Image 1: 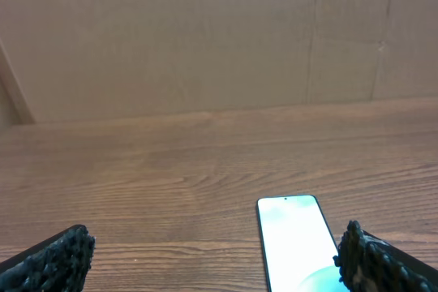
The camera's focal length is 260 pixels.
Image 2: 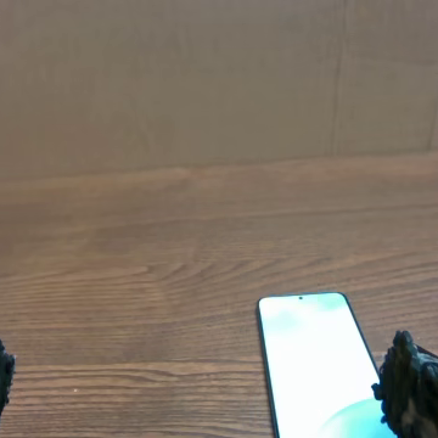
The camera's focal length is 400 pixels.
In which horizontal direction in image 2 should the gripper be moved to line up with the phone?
Right

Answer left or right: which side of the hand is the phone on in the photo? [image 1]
Right

